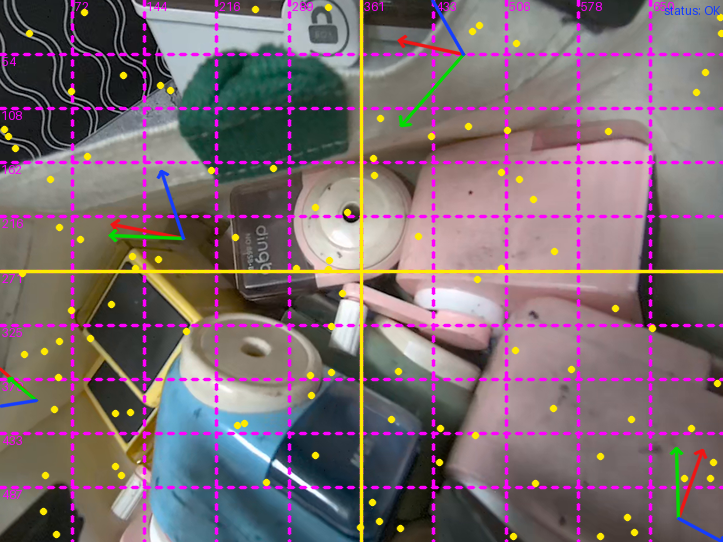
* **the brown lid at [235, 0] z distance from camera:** 266 mm
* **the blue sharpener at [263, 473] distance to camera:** 101 mm
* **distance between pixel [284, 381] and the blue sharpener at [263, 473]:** 22 mm
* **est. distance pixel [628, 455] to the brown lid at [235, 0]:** 293 mm
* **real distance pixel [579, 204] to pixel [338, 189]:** 80 mm
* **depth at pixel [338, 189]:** 174 mm
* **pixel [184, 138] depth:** 88 mm
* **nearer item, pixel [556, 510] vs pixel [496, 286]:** Pixel [556, 510]
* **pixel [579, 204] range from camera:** 148 mm
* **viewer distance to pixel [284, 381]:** 113 mm
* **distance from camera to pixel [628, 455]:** 122 mm
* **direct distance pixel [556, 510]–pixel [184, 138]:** 123 mm
